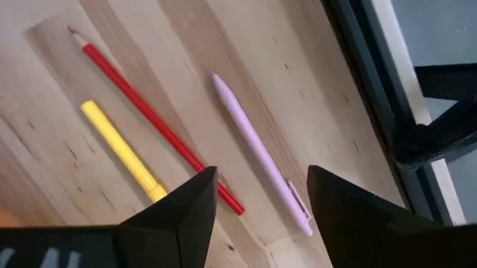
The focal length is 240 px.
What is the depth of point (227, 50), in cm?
16.8
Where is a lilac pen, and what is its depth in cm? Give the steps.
Pixel: (261, 152)
Opposite edges: (212, 73), (311, 235)
Size in the image = √((311 − 212)² + (235 − 73)²) = 190 px
True size ≈ 15.2 cm
Depth = focal length × true size / size in the image = 240 × 15.2 / 190 = 19.2 cm
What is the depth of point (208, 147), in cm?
18.1
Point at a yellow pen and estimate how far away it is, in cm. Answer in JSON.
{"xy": [123, 152], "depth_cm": 17.0}
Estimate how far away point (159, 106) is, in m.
0.172
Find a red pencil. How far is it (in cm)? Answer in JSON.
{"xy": [152, 119], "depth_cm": 17.0}
